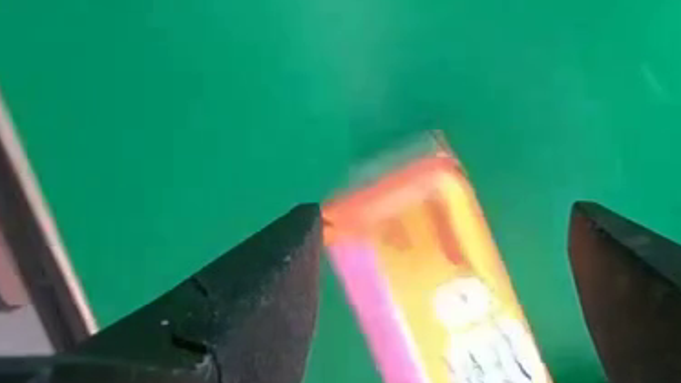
In camera coordinates, the orange cereal box at (444, 301) has a depth of 152 mm.
Between the surface at (550, 20) and the surface at (17, 185), the one more in the foreground is the surface at (550, 20).
The nearer to the camera, of the surface at (455, 228) and the surface at (42, 119), is the surface at (455, 228).
The z-distance from the camera to the surface at (59, 227) is 304 mm.
